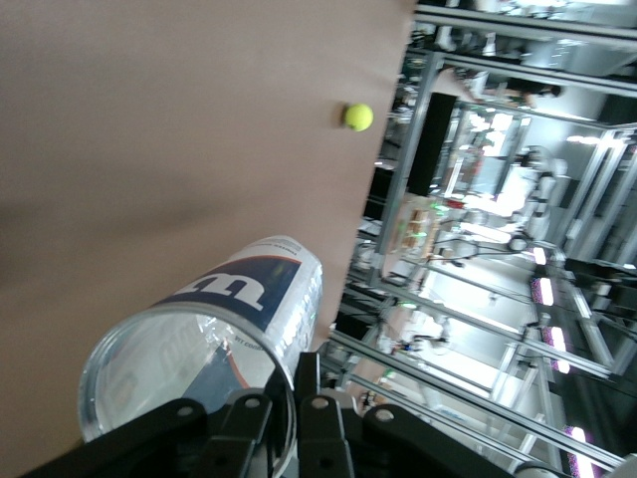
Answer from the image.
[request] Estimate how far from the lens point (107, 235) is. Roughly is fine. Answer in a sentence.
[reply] Measured from the camera, point (107, 235) is 0.45 m away.
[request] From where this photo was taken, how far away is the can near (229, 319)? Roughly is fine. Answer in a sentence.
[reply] The can near (229, 319) appears at a camera distance of 0.14 m.
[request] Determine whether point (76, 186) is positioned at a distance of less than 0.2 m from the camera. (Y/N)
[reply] N
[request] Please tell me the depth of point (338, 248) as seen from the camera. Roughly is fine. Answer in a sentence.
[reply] The z-distance from the camera to point (338, 248) is 1.29 m.
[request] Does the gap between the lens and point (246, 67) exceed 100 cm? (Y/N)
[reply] N
